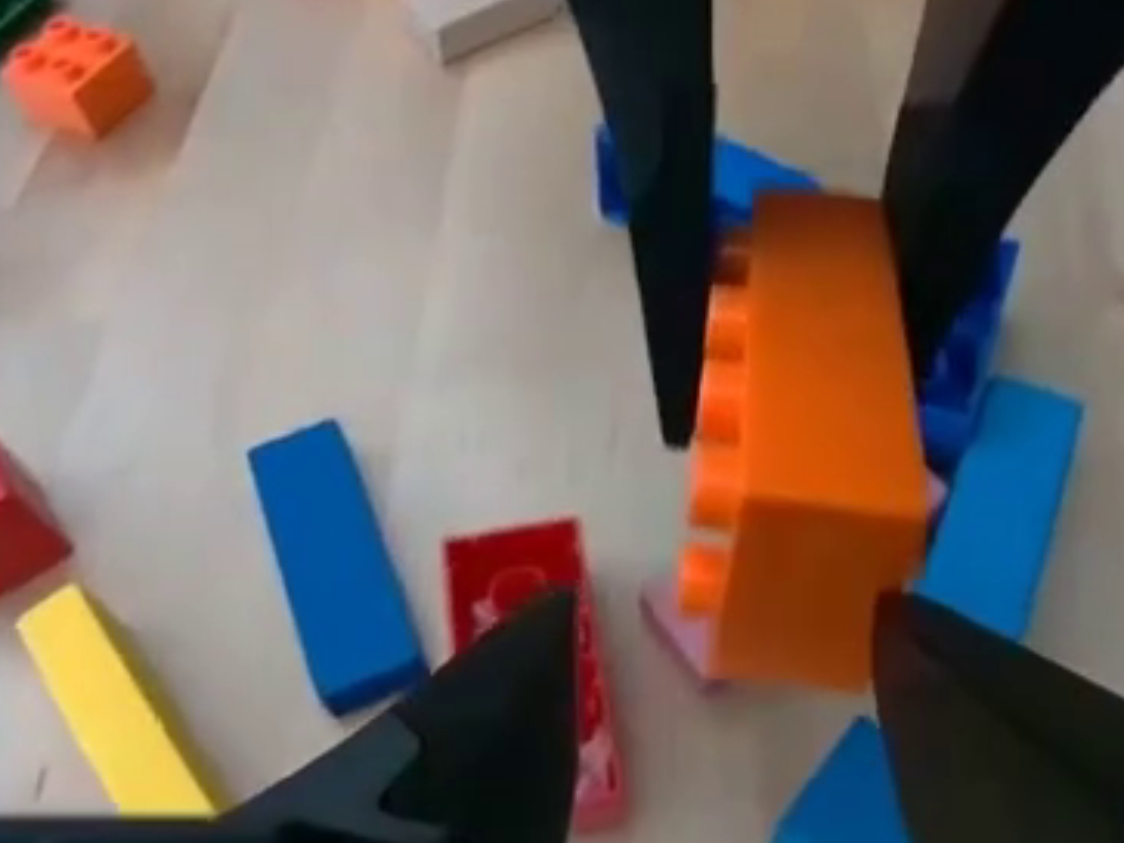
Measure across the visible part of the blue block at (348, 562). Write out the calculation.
Actual size ≈ 2.4 cm
Opposite edges: (286, 583), (386, 550)
Apparent size = √((386 − 286)² + (583 − 550)²) = 105 px
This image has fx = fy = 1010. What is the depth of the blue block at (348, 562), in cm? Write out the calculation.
Depth = focal length × actual size / apparent size = 1010 × 2.4 / 105 = 23.1 cm
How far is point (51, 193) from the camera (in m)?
0.326
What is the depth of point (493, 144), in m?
0.331
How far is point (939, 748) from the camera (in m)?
0.084
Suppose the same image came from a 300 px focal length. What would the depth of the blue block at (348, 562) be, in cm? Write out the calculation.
Depth = focal length × actual size / apparent size = 300 × 2.4 / 105 = 6.9 cm
